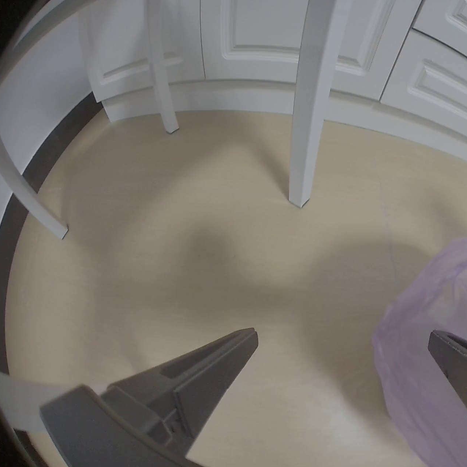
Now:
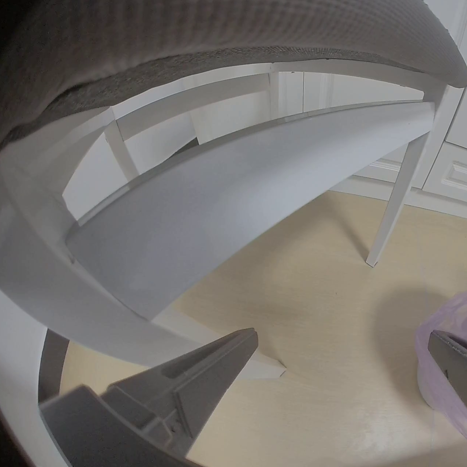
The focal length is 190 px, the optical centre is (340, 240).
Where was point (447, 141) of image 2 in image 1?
[415, 28]
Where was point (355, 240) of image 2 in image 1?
[276, 169]
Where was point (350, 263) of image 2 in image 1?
[263, 203]
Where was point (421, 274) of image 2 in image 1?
[381, 216]
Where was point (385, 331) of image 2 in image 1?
[322, 316]
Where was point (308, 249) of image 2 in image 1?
[198, 189]
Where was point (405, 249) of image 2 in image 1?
[356, 180]
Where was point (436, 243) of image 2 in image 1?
[402, 174]
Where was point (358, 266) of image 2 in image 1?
[275, 208]
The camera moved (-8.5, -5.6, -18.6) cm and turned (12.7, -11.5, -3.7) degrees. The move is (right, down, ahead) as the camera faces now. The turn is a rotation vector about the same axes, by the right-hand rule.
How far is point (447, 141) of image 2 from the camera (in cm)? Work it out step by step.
Match in image 1: (415, 28)
Lens distortion: too large to triangulate
Depth: about 45.6 cm
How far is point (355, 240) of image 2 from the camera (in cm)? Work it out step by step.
Match in image 1: (276, 169)
Lens distortion: too large to triangulate
Depth: about 54.0 cm
